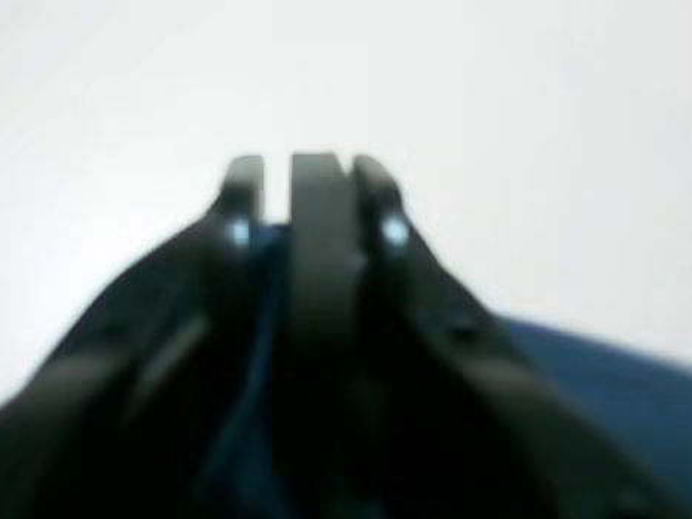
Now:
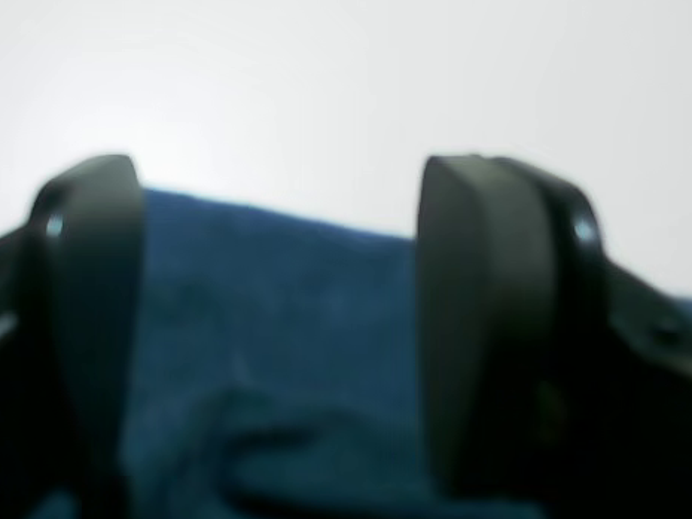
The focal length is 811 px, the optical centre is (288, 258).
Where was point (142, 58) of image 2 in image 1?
hidden
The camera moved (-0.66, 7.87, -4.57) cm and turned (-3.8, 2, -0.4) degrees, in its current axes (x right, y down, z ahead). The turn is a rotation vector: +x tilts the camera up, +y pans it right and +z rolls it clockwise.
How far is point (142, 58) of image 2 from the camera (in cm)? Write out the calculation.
Same point in image 1: hidden, so can't triangulate
Estimated depth ≈ 25.3 cm
